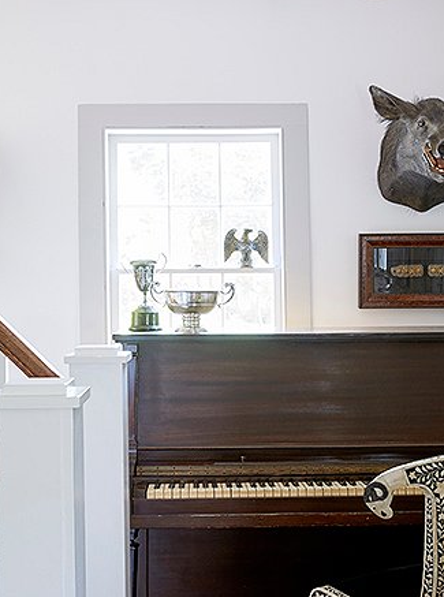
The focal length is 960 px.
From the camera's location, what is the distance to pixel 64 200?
397cm

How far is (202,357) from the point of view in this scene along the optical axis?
3260mm

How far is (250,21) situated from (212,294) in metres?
1.27

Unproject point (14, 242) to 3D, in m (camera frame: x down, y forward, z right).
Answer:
(-0.23, 3.96, -0.85)

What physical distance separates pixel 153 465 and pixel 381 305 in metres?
1.29

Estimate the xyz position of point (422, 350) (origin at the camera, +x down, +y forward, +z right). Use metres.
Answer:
(0.18, 3.29, 0.69)

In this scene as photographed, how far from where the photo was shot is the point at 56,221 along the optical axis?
3975 mm

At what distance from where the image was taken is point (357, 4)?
13.1ft

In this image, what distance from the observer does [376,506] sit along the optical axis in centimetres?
250

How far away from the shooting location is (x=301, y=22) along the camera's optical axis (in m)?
4.00

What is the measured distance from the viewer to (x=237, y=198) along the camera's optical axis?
409cm

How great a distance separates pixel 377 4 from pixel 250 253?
1146mm

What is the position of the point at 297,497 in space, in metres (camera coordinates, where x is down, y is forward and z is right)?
(0.61, 2.94, 0.23)

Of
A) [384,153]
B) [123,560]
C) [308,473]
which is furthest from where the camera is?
[384,153]

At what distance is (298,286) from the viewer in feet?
13.1

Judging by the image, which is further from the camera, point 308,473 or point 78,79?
point 78,79

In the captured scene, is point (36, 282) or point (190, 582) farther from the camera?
point (36, 282)

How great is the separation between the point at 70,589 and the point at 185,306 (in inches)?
71.2

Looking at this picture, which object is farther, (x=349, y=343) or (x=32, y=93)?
(x=32, y=93)

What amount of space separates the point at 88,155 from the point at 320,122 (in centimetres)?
97

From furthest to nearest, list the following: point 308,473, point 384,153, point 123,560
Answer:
point 384,153 → point 308,473 → point 123,560

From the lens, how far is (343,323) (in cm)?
400

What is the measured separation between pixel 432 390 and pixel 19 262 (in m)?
1.75
